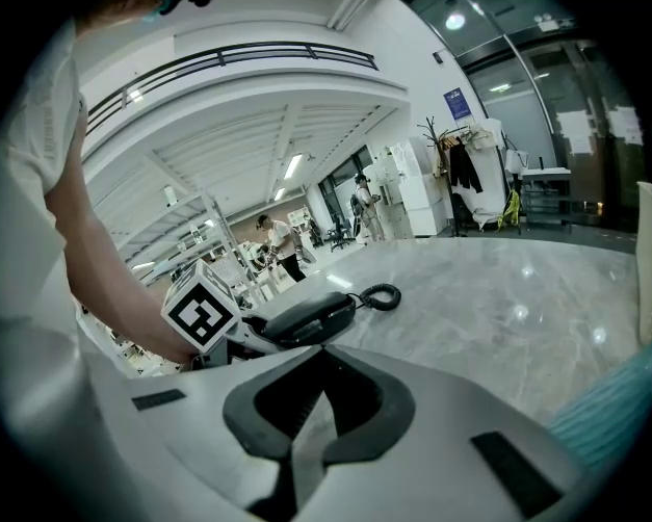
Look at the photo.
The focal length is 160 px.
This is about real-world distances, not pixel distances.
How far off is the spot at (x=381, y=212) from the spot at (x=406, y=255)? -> 3.28 metres.
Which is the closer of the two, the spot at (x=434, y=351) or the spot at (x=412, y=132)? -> The spot at (x=434, y=351).
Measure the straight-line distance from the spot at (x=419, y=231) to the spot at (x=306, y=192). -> 3.36 metres.
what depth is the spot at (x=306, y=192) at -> 4.53 metres.
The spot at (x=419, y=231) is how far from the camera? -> 2.63 metres.
